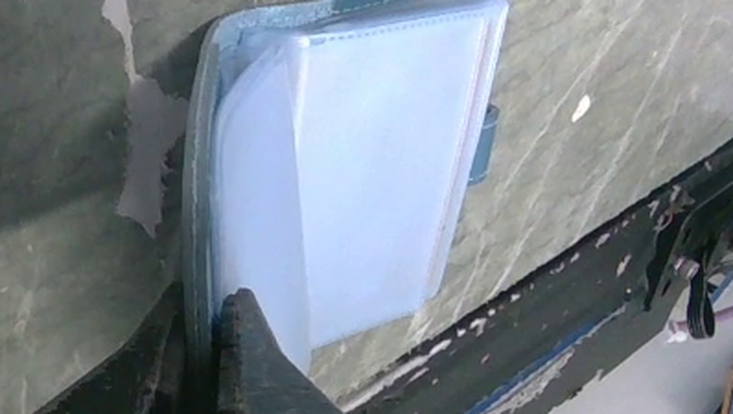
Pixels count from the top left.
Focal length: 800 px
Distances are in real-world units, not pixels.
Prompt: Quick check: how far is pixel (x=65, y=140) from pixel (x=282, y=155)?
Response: 4.9 centimetres

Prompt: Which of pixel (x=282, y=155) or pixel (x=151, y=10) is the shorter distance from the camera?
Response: pixel (x=151, y=10)

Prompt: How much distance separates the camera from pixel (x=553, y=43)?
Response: 25.7 centimetres

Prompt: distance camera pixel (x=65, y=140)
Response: 14.6 centimetres

